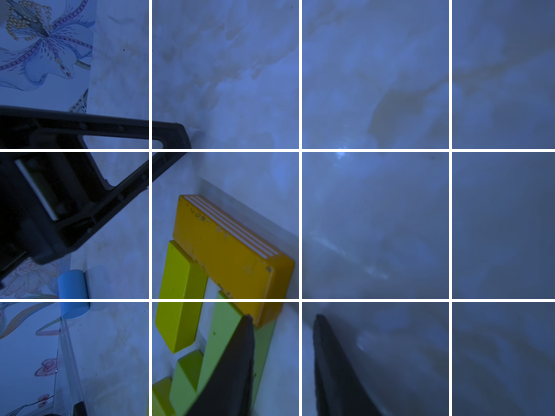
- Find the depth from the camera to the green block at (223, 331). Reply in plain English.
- It's roughly 113 mm from the lens.
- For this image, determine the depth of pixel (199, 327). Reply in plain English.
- Maybe 157 mm.
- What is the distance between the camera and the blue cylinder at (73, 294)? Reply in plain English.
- Around 343 mm.
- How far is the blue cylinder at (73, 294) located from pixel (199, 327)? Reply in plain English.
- I get 301 mm.
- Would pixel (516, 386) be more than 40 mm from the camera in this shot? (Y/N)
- Y
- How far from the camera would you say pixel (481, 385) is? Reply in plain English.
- I'd estimate 63 mm.
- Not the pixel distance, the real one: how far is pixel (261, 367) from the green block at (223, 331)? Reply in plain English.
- Straight line: 25 mm.
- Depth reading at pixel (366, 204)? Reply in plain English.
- I'd say 84 mm.
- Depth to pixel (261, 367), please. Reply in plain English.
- Around 115 mm.
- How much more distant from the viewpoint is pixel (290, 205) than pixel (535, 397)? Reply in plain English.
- Roughly 51 mm farther from the camera.
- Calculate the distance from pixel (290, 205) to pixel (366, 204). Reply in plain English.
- That's roughly 35 mm.
